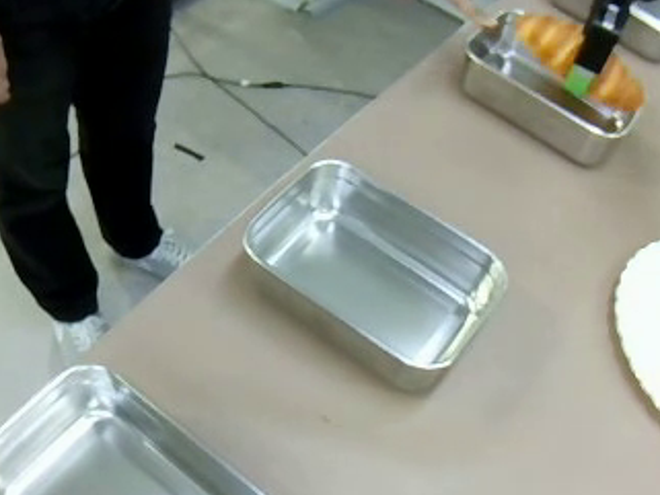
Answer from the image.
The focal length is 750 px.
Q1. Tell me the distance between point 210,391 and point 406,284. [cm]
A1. 18.4

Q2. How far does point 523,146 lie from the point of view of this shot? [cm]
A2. 73.8

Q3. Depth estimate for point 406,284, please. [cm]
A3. 60.8

